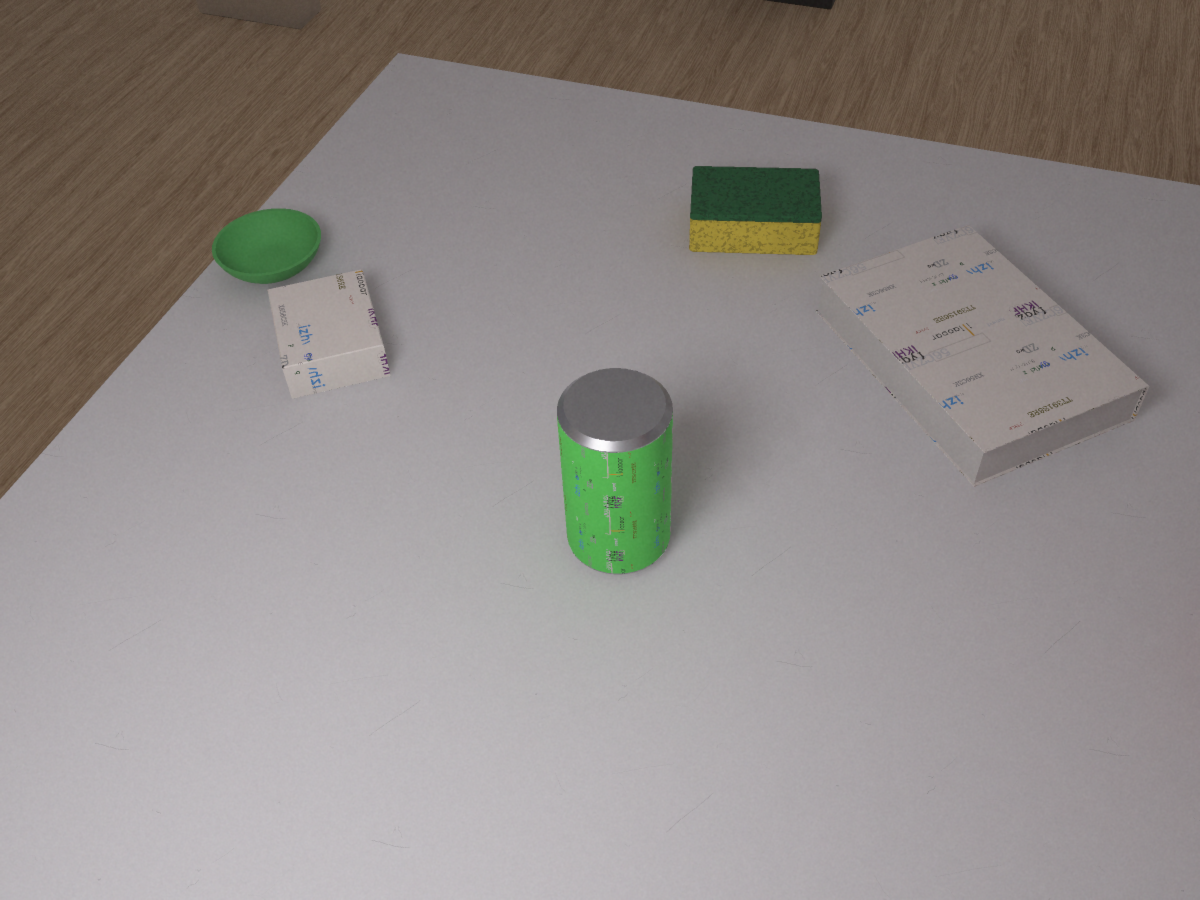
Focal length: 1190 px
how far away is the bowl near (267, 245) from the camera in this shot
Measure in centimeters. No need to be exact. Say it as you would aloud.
Ninety-seven centimetres

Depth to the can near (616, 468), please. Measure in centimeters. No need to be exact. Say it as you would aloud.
Sixty-six centimetres

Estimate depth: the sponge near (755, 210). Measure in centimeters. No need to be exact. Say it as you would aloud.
Ninety-two centimetres

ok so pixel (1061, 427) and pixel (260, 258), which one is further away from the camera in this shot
Pixel (260, 258)

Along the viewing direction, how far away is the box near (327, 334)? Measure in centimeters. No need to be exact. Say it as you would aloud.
Eighty-five centimetres

